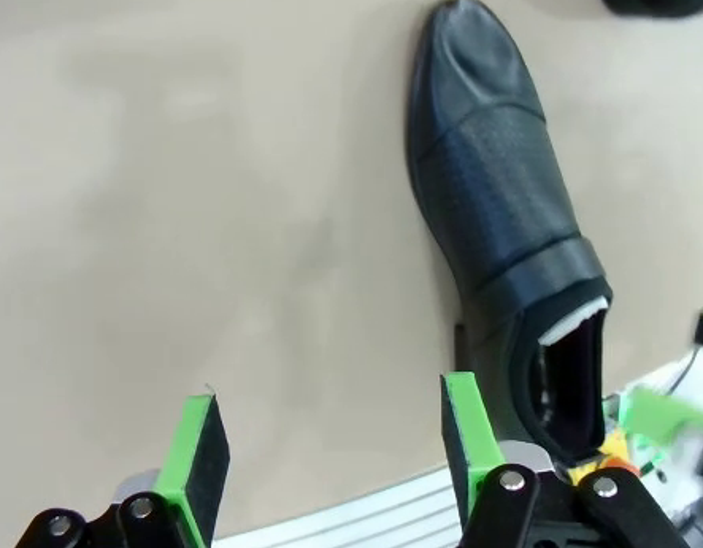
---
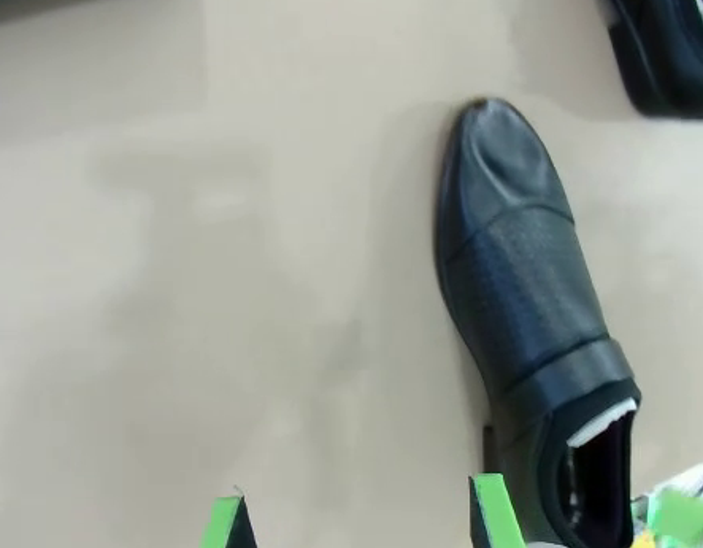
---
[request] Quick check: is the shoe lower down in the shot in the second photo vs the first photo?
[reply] Yes
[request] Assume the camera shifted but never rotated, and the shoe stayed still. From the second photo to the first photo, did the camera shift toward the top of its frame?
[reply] No
